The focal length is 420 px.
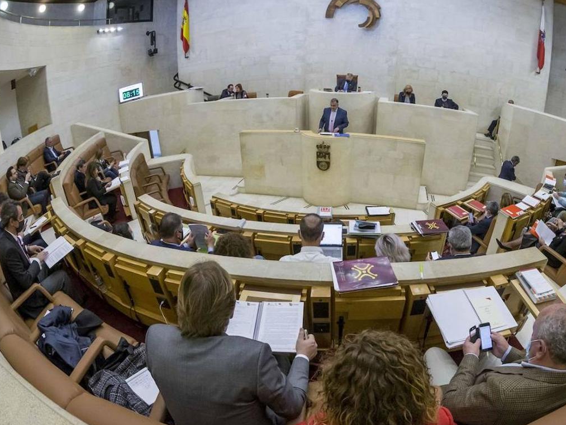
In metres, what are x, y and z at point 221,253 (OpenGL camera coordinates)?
(-0.44, -0.29, -2.99)

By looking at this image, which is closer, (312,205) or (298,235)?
(298,235)

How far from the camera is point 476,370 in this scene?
205 centimetres

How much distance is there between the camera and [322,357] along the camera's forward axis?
2625 millimetres

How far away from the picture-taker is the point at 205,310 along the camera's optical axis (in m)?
1.68

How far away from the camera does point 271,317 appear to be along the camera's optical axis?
2.35 m

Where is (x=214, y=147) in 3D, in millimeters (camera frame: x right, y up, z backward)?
(-1854, 1750, -11346)

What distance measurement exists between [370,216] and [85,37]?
911 centimetres

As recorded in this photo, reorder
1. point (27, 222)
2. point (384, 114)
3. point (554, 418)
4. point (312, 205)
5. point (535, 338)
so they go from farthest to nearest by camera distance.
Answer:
point (384, 114)
point (312, 205)
point (27, 222)
point (535, 338)
point (554, 418)

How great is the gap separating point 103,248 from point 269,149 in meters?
5.87

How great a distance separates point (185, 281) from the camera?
175 centimetres

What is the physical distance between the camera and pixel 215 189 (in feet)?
34.6

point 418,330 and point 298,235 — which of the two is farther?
point 298,235

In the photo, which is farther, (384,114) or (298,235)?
(384,114)

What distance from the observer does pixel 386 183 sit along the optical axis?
8634mm

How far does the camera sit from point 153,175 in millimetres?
8444

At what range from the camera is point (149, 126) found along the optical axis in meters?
11.6

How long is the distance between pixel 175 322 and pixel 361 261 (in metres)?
1.59

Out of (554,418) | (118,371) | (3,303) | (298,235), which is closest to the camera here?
(554,418)

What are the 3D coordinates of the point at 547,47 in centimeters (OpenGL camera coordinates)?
(743, 464, -1134)

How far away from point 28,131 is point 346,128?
750cm

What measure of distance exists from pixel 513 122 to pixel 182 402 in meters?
11.0

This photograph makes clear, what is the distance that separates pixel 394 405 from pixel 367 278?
1.33 m
